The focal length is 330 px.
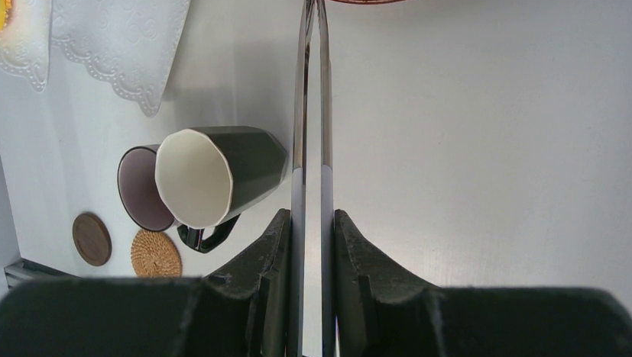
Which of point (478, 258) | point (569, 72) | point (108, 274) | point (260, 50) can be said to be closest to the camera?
point (569, 72)

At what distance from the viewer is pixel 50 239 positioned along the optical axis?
23.39 inches

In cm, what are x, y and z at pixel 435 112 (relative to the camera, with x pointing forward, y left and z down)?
(28.5, -10.3, -5.7)

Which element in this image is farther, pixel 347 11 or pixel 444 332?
pixel 347 11

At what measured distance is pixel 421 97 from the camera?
0.942 ft

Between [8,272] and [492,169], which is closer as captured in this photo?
[492,169]

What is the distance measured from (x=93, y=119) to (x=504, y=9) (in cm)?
52.6

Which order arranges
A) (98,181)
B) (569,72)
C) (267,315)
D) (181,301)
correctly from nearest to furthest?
(181,301) < (267,315) < (569,72) < (98,181)

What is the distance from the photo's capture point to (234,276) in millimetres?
76

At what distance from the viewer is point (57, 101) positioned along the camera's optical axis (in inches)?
19.97

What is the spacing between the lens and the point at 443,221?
29.9 centimetres

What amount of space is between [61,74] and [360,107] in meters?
0.468

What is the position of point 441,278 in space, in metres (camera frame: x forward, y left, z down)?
(0.310, -0.118, 0.095)

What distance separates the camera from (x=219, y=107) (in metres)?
0.380

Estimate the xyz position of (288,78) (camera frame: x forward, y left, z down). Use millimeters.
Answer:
(336, 28, -102)

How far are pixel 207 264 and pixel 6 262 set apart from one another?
0.567 metres

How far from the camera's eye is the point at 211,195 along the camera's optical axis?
282 millimetres

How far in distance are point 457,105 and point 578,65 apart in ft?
0.279

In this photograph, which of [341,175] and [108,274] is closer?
[341,175]

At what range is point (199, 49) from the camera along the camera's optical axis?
0.374 metres

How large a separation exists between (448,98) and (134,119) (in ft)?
1.291

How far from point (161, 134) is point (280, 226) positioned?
371mm

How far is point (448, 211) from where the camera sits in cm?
29.5
